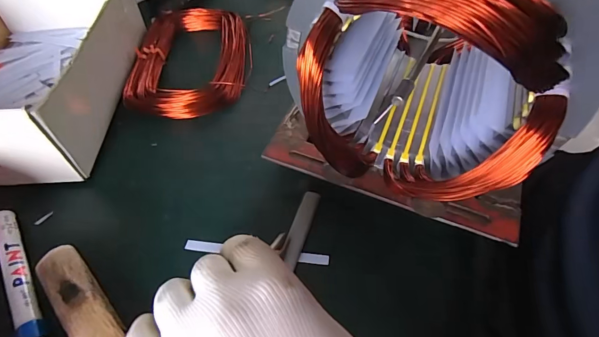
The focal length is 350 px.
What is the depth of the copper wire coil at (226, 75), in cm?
39.4
